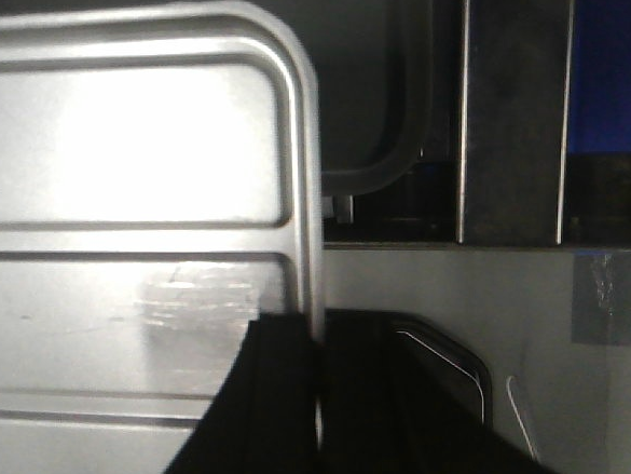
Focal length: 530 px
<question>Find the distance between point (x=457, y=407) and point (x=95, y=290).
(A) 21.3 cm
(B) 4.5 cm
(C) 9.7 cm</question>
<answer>(C)</answer>
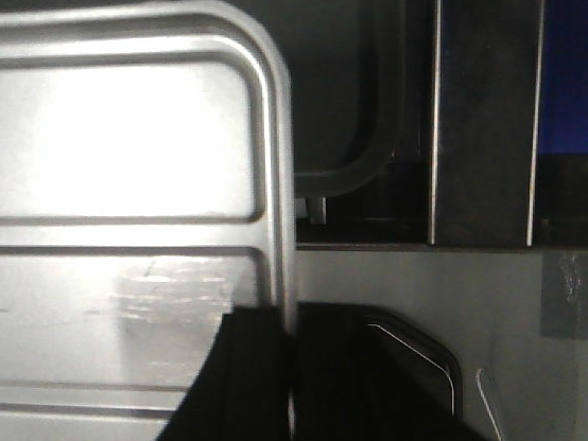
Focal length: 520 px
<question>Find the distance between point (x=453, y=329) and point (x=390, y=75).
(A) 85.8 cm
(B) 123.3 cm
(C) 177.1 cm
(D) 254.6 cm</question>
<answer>(A)</answer>
